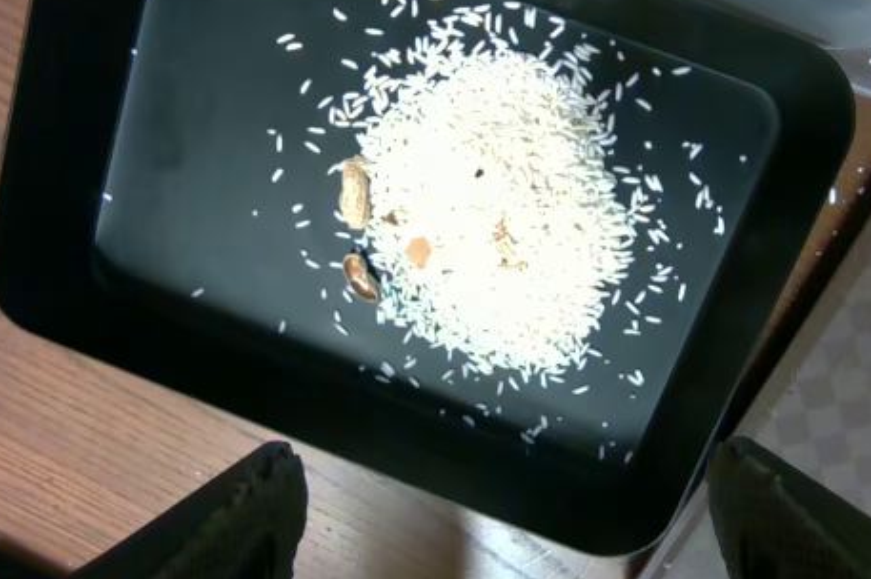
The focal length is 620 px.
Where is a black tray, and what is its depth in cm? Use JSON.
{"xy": [100, 263], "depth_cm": 26.8}
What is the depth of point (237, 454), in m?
0.281
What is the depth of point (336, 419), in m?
0.247
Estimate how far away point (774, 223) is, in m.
0.219
